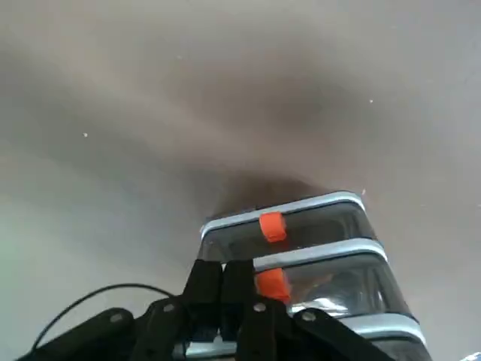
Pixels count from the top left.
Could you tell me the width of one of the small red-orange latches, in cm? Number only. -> 1.6
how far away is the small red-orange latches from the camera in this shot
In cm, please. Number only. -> 19.7
